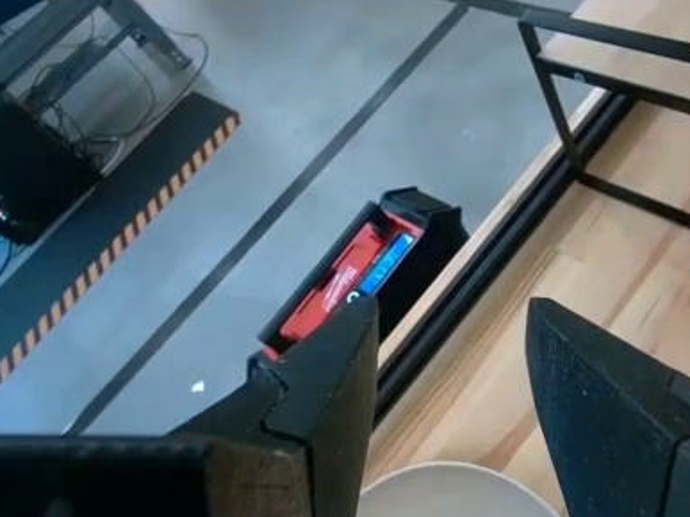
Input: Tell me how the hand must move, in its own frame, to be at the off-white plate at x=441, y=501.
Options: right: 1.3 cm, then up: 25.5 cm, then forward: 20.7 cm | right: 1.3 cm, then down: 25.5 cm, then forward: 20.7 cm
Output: right: 1.3 cm, then down: 25.5 cm, then forward: 20.7 cm
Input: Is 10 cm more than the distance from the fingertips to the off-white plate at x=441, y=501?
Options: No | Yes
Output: No
